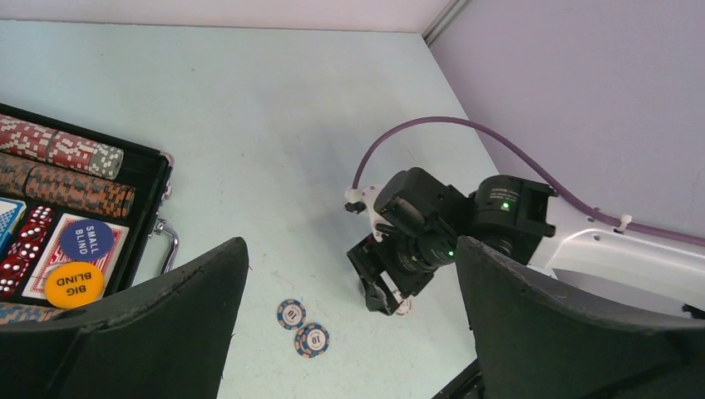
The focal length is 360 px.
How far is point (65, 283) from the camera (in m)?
0.362
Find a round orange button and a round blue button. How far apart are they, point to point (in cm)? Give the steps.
Round orange button: pixel (74, 282), depth ≈ 36.6 cm
Round blue button: pixel (86, 237), depth ≈ 38.6 cm
Difference in the image plane ≈ 4.4 cm
Depth difference = 38.6 - 36.6 = 2.0 cm
Distance = sqrt(difference in the image plane^2 + depth difference^2) = sqrt(4.4^2 + 2.0^2) = 4.8 cm
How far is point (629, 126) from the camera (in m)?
0.672
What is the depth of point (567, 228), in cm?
31.8
